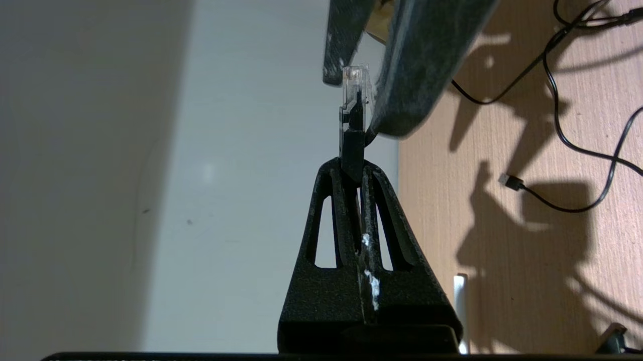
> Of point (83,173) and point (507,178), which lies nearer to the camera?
Point (83,173).
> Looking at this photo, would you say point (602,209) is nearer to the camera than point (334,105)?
Yes.
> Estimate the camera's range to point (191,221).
~37.3 centimetres.
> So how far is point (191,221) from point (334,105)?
~27.6 centimetres.
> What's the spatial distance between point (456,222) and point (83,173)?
~45.3 centimetres.
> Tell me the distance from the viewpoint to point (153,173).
~35.7 centimetres.
